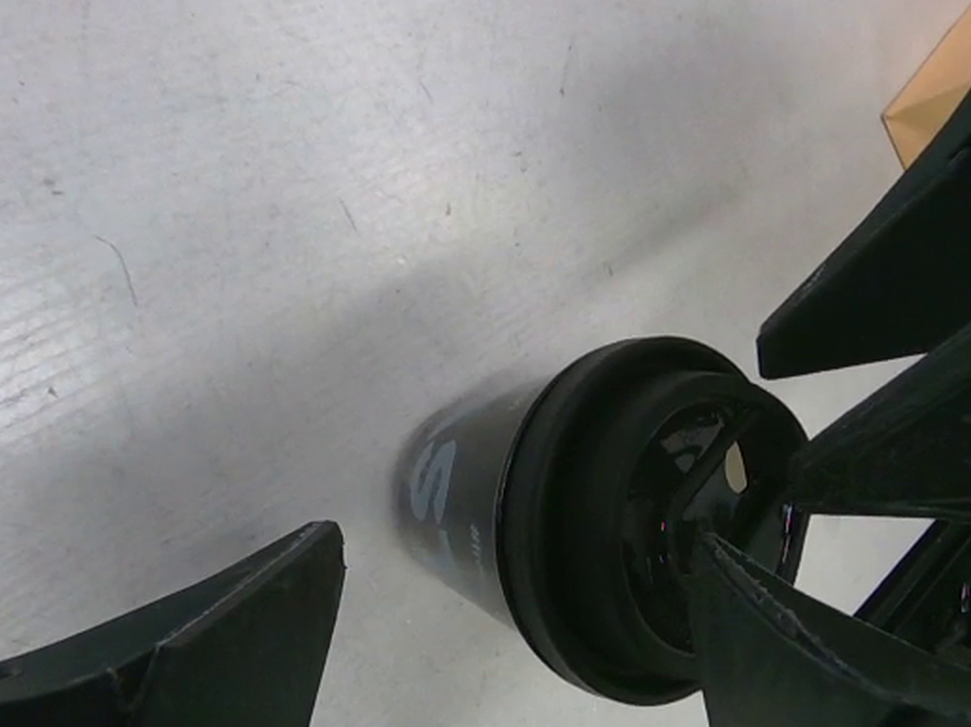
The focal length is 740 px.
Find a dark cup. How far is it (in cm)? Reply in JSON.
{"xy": [560, 498], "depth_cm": 15.8}
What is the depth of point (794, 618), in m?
0.096
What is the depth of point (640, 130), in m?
0.298
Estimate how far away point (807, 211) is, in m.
0.357
